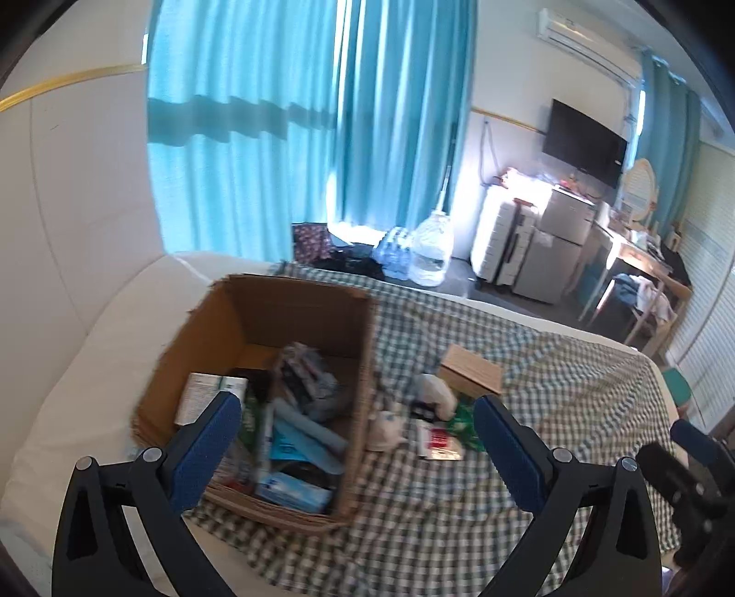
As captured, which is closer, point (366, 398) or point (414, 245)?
point (366, 398)

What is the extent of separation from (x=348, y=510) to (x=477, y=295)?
1766mm

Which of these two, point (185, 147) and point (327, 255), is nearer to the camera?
point (185, 147)

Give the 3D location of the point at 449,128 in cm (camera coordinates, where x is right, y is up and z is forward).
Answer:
(64.9, 130.0, 159.1)

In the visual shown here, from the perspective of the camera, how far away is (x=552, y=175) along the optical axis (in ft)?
4.842

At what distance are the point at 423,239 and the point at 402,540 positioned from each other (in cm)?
156.8

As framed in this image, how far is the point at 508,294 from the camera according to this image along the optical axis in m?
1.768

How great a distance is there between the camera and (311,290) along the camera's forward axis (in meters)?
0.376

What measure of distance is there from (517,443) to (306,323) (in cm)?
36.8

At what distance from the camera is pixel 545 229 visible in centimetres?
142.3

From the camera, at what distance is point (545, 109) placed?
1.222 meters

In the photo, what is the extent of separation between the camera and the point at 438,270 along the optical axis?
1.695 m

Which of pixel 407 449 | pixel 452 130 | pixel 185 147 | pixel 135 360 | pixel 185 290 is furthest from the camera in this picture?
pixel 452 130

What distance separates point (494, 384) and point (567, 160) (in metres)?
1.970

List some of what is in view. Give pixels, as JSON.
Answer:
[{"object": "cardboard box", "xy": [362, 367]}]

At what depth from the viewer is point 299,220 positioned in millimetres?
1797

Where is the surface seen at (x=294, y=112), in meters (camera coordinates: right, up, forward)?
(-0.348, 1.128, 1.260)

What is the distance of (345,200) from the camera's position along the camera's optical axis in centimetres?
215.4
